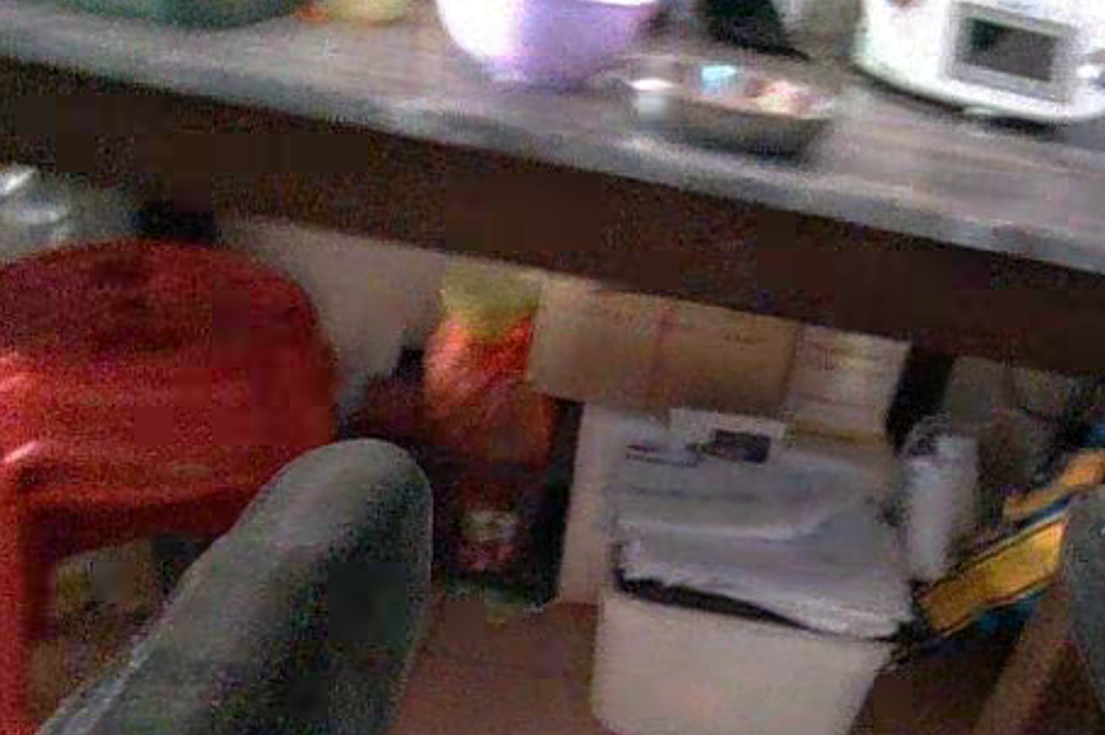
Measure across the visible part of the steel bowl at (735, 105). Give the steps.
Real size ≈ 12.2 cm
Edge pixels: (628, 88), (828, 121)
Apparent size = √((828 − 628)² + (121 − 88)²) = 203 px
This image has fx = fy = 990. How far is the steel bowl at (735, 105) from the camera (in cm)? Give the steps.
Distance from the camera = focal length × real size ÷ apparent size = 990 × 12.2 ÷ 203 = 59.5 cm
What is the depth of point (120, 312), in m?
0.835
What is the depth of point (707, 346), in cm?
112.7
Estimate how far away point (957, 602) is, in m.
1.153
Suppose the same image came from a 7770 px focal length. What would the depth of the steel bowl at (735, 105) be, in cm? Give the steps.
Distance from the camera = focal length × real size ÷ apparent size = 7770 × 12.2 ÷ 203 = 467.0 cm
